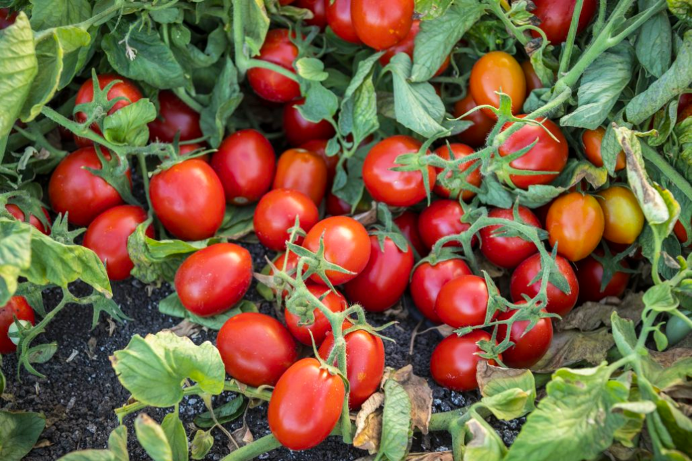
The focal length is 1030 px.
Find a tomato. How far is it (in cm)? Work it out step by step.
Location: (305, 405)
Edge pixels: (288, 448), (319, 362)
Span in pixels = sqrt((319 - 288)^2 + (448 - 362)^2) = 91 px
Physical span: about 6.0 cm
Depth = focal length * physical span / span in pixels = 1030 * 6.0 / 91 = 67.9 cm
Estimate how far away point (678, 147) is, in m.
0.749
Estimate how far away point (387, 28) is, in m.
0.780
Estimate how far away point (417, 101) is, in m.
0.800
